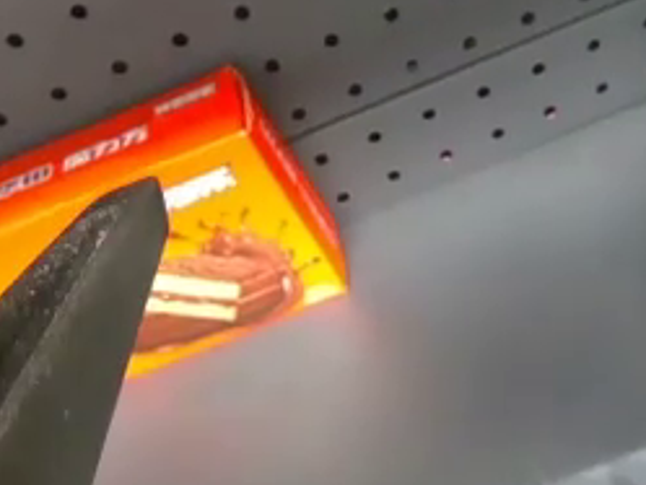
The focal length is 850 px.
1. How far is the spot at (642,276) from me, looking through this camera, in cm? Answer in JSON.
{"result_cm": 32.2}
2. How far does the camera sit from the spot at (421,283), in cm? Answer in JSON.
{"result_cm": 35.8}
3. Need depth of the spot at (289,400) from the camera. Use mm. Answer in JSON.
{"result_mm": 344}
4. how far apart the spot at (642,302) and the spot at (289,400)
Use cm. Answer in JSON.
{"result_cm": 14.2}
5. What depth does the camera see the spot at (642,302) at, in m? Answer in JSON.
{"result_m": 0.316}
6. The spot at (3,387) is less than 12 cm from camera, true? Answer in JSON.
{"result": true}
